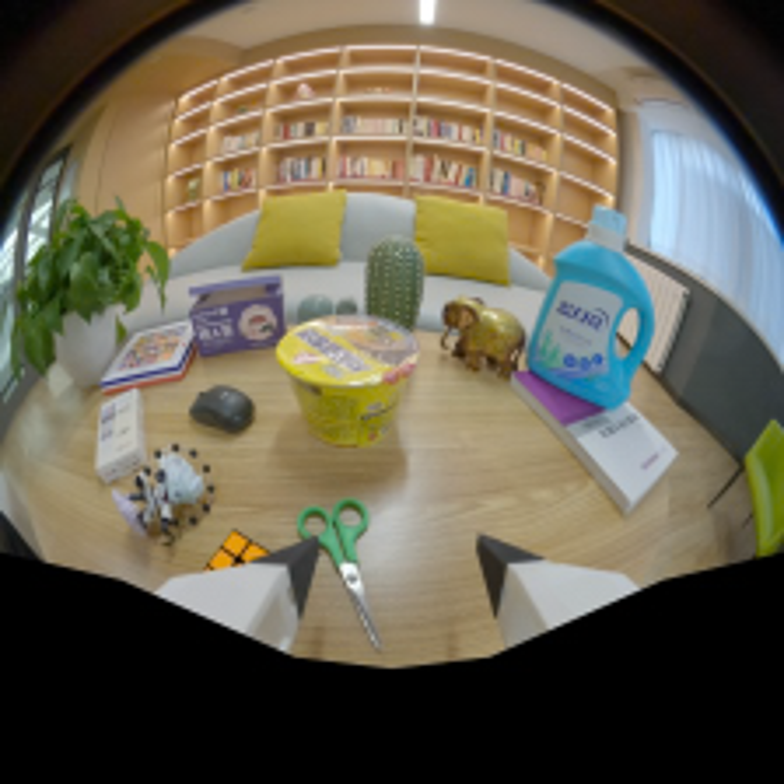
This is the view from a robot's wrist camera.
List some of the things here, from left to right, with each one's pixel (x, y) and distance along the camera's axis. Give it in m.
1. book: [162, 351], 0.418 m
2. black computer mouse: [222, 407], 0.314 m
3. purple box: [246, 313], 0.437 m
4. yellow pillow: [292, 229], 1.050 m
5. green cactus: [316, 306], 0.450 m
6. green scissors: [337, 540], 0.234 m
7. yellow instant noodle bowl: [348, 372], 0.262 m
8. green cactus: [393, 288], 0.389 m
9. yellow pillow: [456, 239], 1.010 m
10. golden elephant figurine: [495, 337], 0.409 m
11. blue detergent bottle: [593, 285], 0.306 m
12. book: [617, 446], 0.313 m

